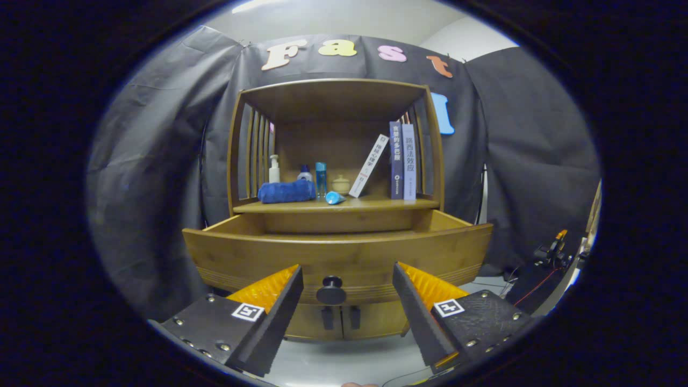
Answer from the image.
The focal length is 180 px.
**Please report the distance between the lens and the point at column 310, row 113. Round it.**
23 in

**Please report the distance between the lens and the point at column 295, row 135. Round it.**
27 in

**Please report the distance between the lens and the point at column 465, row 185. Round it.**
34 in

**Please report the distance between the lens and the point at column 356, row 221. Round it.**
20 in

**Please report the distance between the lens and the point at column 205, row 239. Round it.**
7 in

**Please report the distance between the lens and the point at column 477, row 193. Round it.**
35 in

